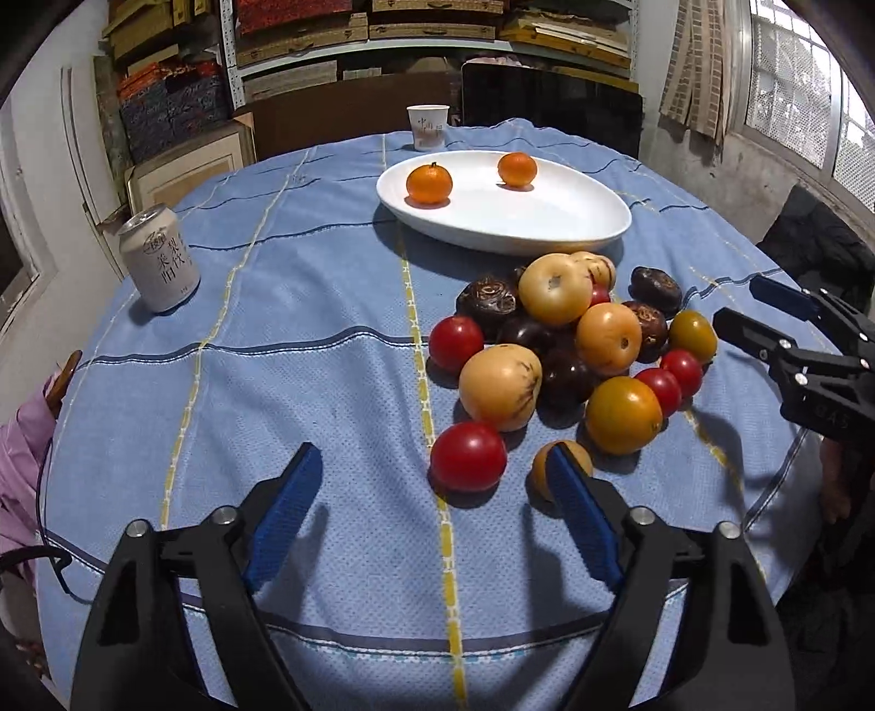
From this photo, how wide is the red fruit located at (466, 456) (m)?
Roughly 0.031 m
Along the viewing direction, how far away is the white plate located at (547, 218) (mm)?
Roughly 304 mm
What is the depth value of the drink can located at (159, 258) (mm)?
Roughly 204 mm
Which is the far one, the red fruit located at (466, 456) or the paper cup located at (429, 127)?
The paper cup
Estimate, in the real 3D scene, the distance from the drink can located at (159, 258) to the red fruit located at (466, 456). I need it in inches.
Roughly 11.2 in
